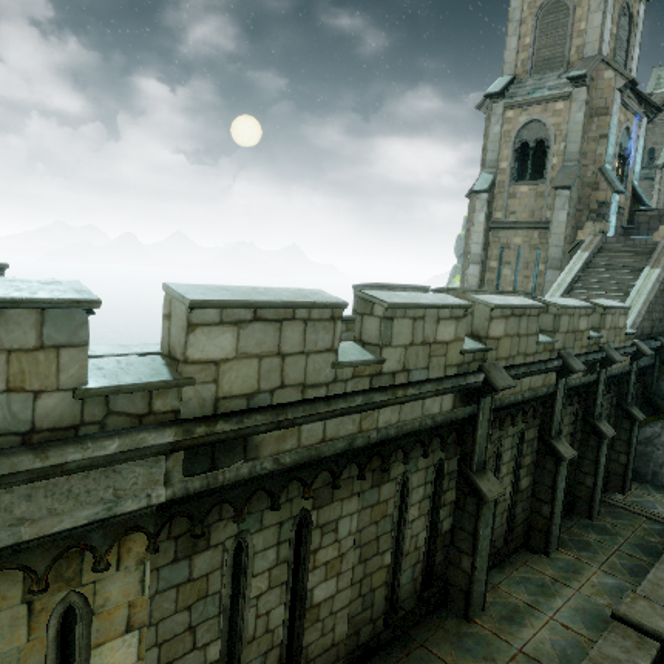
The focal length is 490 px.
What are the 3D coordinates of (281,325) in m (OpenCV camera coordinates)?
(-0.58, -0.09, 5.80)

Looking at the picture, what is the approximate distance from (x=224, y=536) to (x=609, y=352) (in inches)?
451

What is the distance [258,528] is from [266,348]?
2.39m

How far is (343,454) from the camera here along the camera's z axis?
7.15 m

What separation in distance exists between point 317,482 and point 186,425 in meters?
2.57

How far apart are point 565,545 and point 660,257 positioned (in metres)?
12.0

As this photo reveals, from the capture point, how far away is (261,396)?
18.9ft

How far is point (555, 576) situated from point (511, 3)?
26.4 m

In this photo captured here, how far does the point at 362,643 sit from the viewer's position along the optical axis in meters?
8.26

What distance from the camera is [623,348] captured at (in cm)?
1430

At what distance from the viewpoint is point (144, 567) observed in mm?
5427

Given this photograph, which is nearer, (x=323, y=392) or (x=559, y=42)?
(x=323, y=392)

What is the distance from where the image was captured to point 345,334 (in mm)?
11401

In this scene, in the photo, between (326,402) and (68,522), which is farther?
(326,402)

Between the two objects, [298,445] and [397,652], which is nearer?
[298,445]

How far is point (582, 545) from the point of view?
40.9 ft

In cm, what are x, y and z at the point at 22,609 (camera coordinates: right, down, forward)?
(-278, 249, 468)

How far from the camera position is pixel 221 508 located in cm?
593

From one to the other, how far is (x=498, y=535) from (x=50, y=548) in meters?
9.36

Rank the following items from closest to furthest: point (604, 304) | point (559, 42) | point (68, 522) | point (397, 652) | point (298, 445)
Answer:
point (68, 522), point (298, 445), point (397, 652), point (604, 304), point (559, 42)

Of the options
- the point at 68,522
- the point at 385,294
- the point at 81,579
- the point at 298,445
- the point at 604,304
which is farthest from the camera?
the point at 604,304

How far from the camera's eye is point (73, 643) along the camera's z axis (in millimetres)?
5134

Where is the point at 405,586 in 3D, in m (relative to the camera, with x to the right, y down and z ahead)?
(1.31, 4.46, 8.89)
